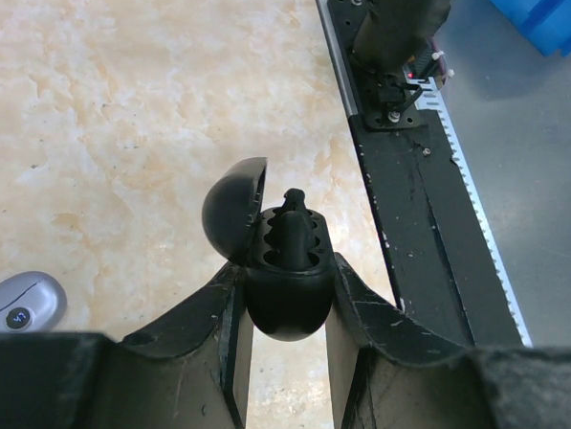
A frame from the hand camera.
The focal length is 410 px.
| Euclidean the point at column 548, row 289–the black charging case at pixel column 287, row 291 | 43.2 centimeters. |
| Euclidean the point at column 355, row 62–the glossy black earbud at pixel column 294, row 234 | 41.6 centimeters. |
| Euclidean the point at column 447, row 114–the point at column 14, row 283 | 46.5 centimeters. |
| Euclidean the point at column 306, row 189–the point at column 68, row 161 | 21.6 centimeters. |
| viewer distance to the point at column 68, row 161 | 35.7 centimeters. |
| depth at the glossy black earbud at pixel column 294, row 234 | 10.6 centimeters. |
| the black charging case at pixel column 287, row 291 depth value | 10.0 centimeters. |
| camera distance the point at column 447, row 114 minus the point at column 306, row 189 | 8.5 centimeters. |
